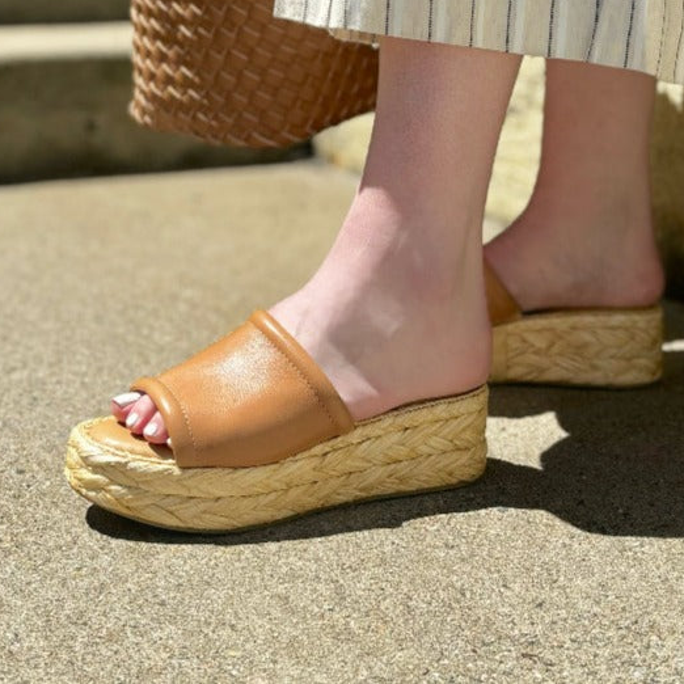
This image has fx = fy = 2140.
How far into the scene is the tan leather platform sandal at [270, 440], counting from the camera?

~4.1 ft.

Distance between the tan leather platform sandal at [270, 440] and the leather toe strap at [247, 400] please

~0.1 ft.

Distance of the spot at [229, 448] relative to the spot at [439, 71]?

~0.8 ft.

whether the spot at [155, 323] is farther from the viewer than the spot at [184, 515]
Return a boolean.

True

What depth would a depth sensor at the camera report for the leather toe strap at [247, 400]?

~4.1 ft.

